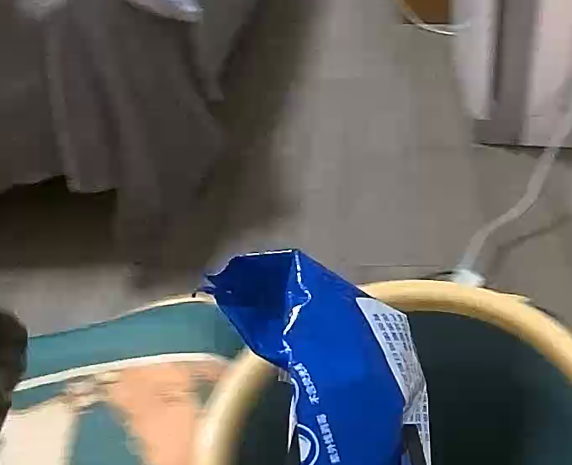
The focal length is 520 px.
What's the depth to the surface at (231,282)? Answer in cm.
12.7cm
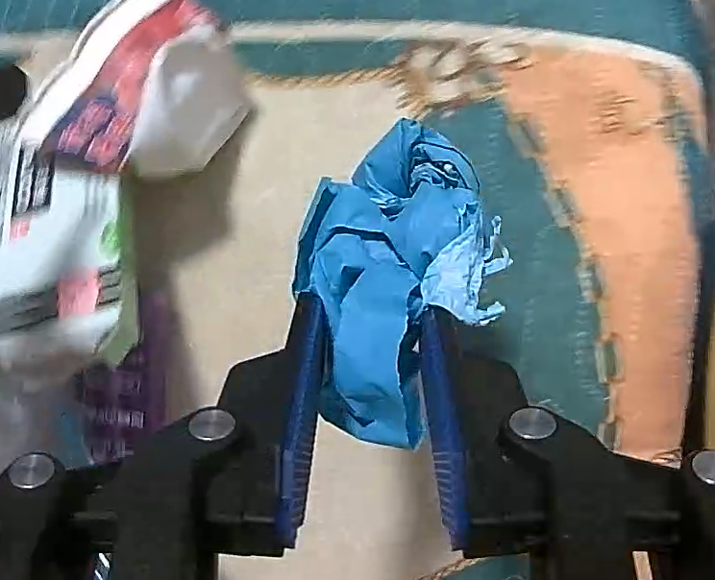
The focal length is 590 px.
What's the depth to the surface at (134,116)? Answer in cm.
20.2cm
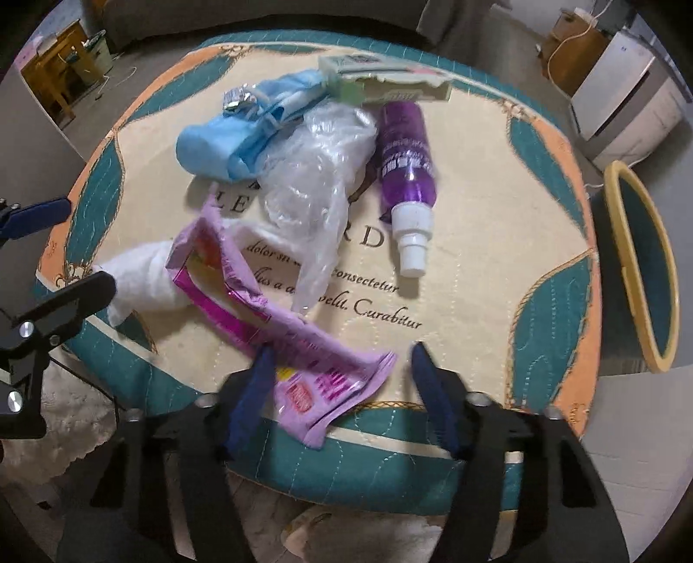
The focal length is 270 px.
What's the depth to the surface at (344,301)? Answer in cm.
14.0cm
